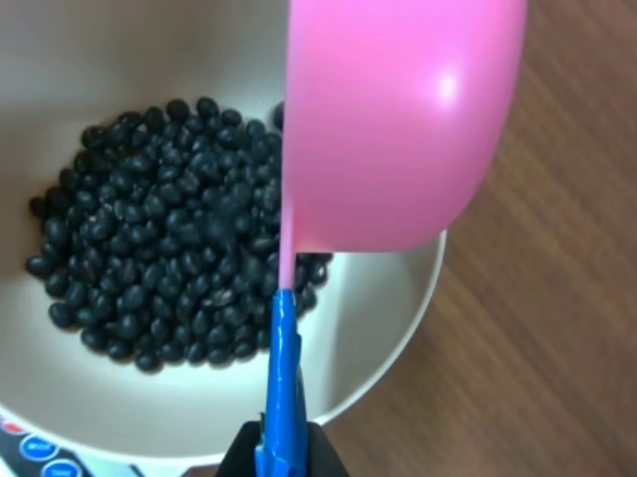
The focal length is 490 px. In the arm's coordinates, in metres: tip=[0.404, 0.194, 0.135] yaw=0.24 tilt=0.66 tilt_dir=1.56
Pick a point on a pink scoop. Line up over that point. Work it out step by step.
Pink scoop: at (402, 66)
Spot straight below the gripper: (241, 413)
Offset right in the image: about 0.015 m
Offset up in the image: about 0.064 m
Image right, in the arm's axes = (cos(yaw), sin(yaw)) = (cos(0.24), sin(0.24)) = (0.971, 0.238)
Image up, in the arm's axes = (-sin(yaw), cos(yaw)) = (-0.238, 0.971)
Move = offset right * image right + offset up * image up = 0.015 * (0.971, 0.238) + 0.064 * (-0.238, 0.971) = (-0.001, 0.066) m
New position = tip + move = (0.404, 0.194) + (-0.001, 0.066) = (0.403, 0.260) m
Length of the move = sqrt((-0.001)^2 + 0.066^2) = 0.066 m
Lined up before the move (within 0.02 m)? 0.066 >= 0.02, so no
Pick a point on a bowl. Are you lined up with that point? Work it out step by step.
Bowl: at (35, 66)
Spot straight below the gripper: (241, 413)
Offset right in the image: about -0.076 m
Offset up in the image: about 0.117 m
Image right, in the arm's axes = (cos(yaw), sin(yaw)) = (cos(0.24), sin(0.24)) = (0.971, 0.238)
Image up, in the arm's axes = (-sin(yaw), cos(yaw)) = (-0.238, 0.971)
Move = offset right * image right + offset up * image up = -0.076 * (0.971, 0.238) + 0.117 * (-0.238, 0.971) = (-0.102, 0.096) m
New position = tip + move = (0.404, 0.194) + (-0.102, 0.096) = (0.302, 0.290) m
Length of the move = sqrt((-0.102)^2 + 0.096^2) = 0.140 m
Lined up (within 0.02 m)? 0.140 >= 0.02, so no
